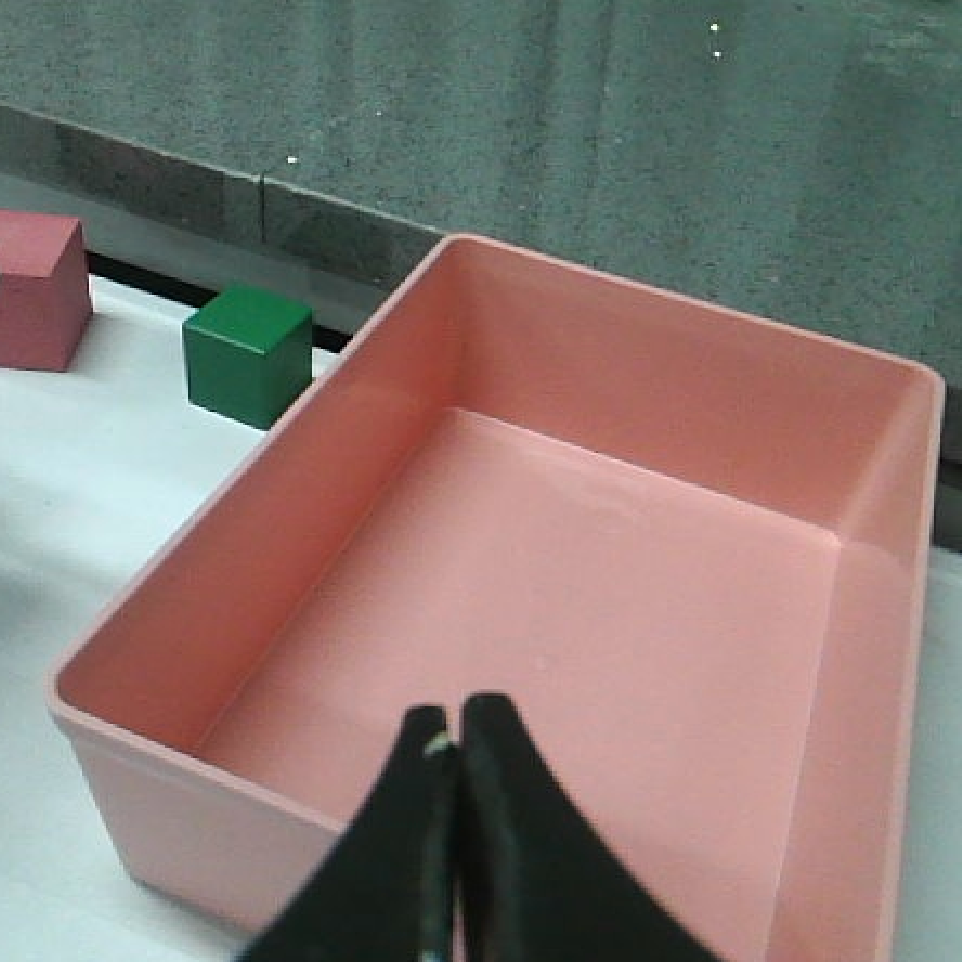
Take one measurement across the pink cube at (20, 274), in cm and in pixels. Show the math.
Physical size ≈ 8.1 cm
Opposite edges: (18, 366), (23, 213)
Apparent size = √((23 − 18)² + (366 − 213)²) = 153 px
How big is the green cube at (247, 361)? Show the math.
Physical size ≈ 7.2 cm
Opposite edges: (247, 287), (247, 423)
Apparent size = 423 − 287 = 136 px
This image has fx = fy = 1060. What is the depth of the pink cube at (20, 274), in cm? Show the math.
Distance from the camera = focal length × physical size ÷ apparent size = 1060 × 8.1 ÷ 153 = 56.1 cm
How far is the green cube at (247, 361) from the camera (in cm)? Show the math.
Distance from the camera = focal length × physical size ÷ apparent size = 1060 × 7.2 ÷ 136 = 56.1 cm
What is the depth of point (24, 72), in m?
0.617
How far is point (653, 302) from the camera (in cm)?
49.9
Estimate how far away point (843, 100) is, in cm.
73.6
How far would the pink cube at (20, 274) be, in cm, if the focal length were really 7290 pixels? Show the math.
Distance from the camera = focal length × physical size ÷ apparent size = 7290 × 8.1 ÷ 153 = 385.9 cm
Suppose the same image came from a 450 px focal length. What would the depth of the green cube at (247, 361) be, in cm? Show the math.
Distance from the camera = focal length × physical size ÷ apparent size = 450 × 7.2 ÷ 136 = 23.8 cm
